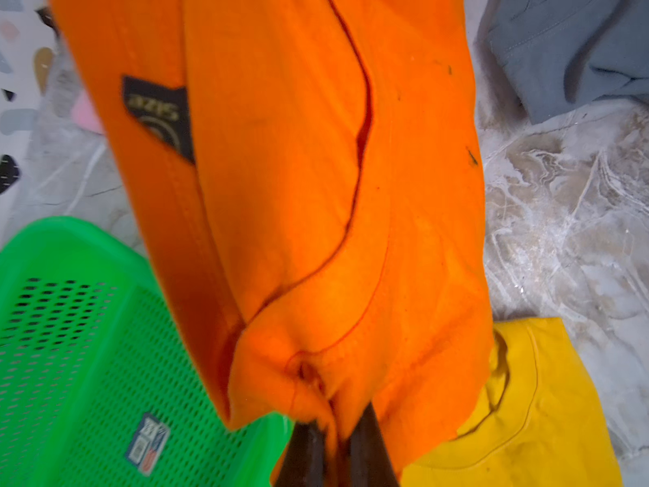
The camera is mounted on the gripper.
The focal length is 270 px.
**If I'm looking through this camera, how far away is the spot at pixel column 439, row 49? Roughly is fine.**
8 inches

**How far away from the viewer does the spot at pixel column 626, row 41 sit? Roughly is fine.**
8 inches

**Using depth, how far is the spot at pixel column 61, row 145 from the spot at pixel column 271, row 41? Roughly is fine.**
16 inches

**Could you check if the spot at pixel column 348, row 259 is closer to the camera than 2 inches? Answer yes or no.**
No

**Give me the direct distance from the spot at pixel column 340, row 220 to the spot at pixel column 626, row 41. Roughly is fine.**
11 inches

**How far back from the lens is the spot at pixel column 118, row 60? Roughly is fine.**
3 inches

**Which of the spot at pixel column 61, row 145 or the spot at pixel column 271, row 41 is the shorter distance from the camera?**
The spot at pixel column 271, row 41

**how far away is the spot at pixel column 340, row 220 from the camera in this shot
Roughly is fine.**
3 inches

